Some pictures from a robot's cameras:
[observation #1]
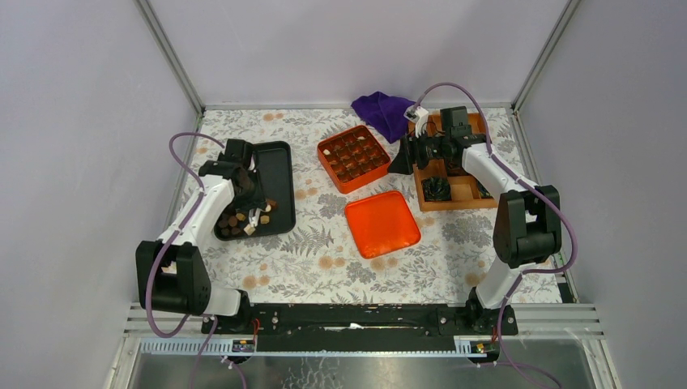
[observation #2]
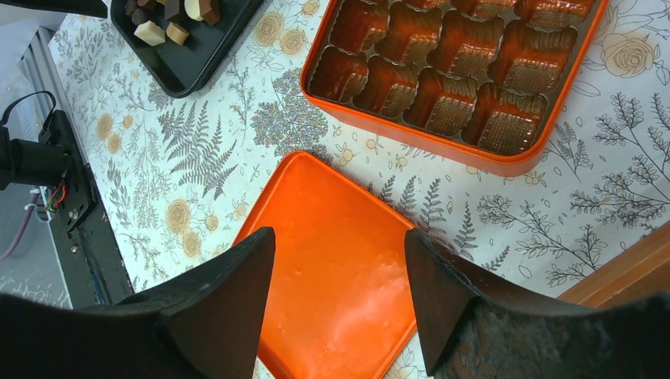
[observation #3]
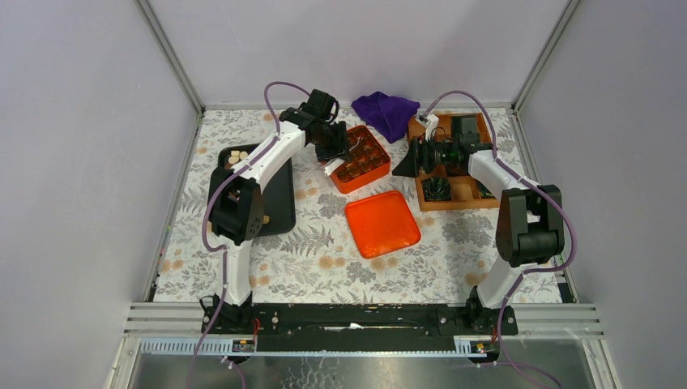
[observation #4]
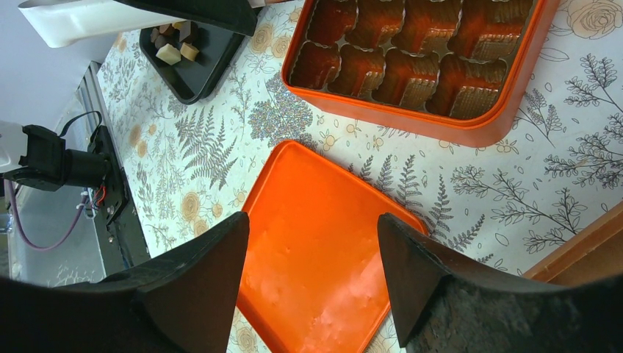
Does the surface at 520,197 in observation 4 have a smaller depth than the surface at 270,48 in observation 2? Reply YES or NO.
YES.

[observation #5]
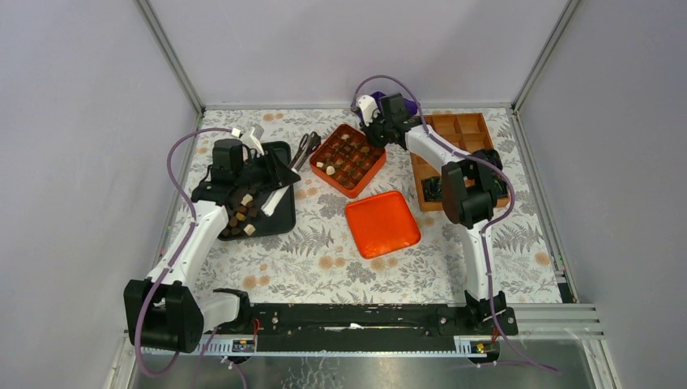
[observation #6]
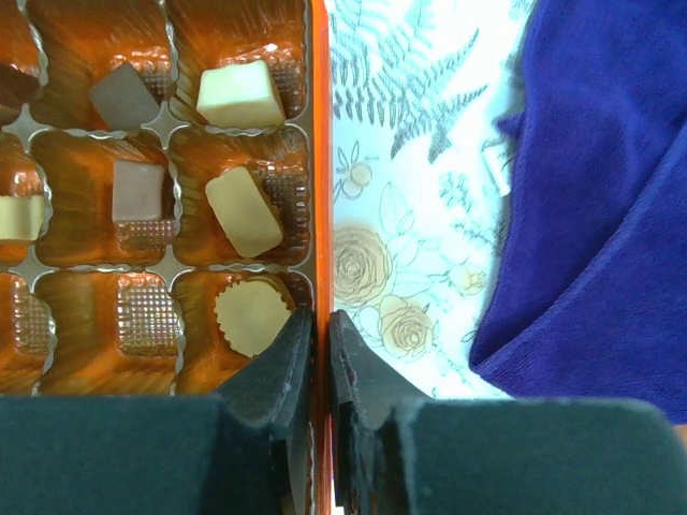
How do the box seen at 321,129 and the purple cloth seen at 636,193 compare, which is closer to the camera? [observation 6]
The box.

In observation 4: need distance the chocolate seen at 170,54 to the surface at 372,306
457 millimeters.

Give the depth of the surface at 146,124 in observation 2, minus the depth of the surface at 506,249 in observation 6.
241 millimeters.

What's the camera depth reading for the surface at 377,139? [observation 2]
307 millimeters.

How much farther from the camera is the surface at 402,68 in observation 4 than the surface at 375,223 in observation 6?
41 millimeters.

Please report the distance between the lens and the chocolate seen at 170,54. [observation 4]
483 millimeters.

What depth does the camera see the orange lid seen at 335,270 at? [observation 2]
308 millimeters.

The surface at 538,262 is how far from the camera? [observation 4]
209 millimeters.

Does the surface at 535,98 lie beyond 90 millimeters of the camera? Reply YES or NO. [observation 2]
YES.

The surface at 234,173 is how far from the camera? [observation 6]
176 millimeters.

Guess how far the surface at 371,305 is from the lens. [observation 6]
222 millimeters.

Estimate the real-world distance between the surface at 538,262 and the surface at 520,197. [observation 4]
45 millimeters.

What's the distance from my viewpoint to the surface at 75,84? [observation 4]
734 millimeters.

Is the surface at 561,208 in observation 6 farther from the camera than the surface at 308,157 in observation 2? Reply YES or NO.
NO.

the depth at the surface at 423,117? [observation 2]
279 millimeters.

